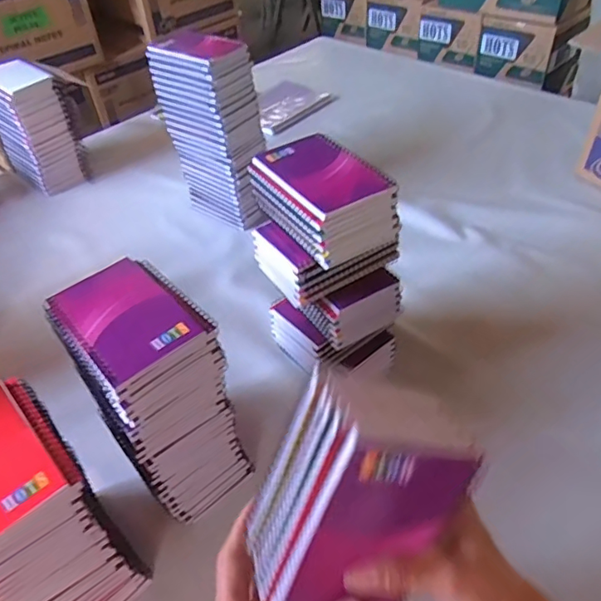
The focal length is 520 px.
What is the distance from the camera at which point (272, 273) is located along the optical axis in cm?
55.1

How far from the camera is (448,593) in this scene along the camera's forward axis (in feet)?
0.981

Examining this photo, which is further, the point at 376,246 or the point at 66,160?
the point at 66,160

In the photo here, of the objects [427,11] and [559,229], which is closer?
[559,229]

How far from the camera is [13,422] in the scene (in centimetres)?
39.9

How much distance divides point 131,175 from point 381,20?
1.347 meters

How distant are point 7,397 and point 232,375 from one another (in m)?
0.320

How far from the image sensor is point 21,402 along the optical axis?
0.418 meters

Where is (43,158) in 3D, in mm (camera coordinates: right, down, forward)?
(-466, -257, 939)

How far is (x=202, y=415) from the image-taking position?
46.6 cm

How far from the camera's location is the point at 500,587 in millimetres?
304

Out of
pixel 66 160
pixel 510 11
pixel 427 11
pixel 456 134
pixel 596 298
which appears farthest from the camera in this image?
pixel 427 11

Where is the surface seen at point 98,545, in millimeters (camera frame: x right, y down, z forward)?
(-165, 201, 423)

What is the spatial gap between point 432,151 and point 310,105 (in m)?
0.336

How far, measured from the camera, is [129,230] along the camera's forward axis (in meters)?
0.925

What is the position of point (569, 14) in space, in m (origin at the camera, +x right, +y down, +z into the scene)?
(0.770, -0.817, 1.480)

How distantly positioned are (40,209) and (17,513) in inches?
29.79

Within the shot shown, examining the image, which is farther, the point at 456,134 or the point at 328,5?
the point at 328,5

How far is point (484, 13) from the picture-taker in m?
1.644

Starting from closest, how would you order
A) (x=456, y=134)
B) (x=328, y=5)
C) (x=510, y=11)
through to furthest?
(x=456, y=134), (x=510, y=11), (x=328, y=5)

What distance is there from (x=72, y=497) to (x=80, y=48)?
60.17 inches

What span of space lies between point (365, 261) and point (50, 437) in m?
0.327

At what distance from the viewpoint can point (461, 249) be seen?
83.2 cm
